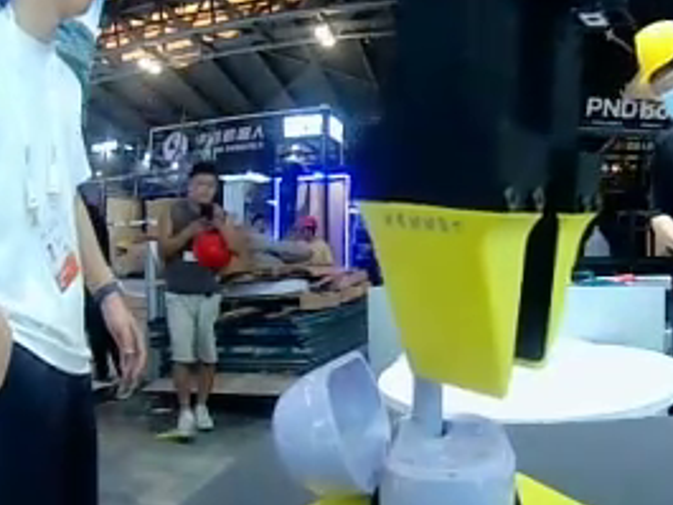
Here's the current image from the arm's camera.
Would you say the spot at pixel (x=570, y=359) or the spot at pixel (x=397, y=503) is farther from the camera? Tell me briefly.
Probably the spot at pixel (x=570, y=359).
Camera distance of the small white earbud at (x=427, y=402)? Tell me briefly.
Approximately 9.7 cm.
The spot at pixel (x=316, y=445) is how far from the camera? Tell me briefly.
It's roughly 9.9 cm from the lens.
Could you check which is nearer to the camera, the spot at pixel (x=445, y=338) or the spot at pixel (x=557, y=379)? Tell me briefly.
The spot at pixel (x=445, y=338) sits closer.
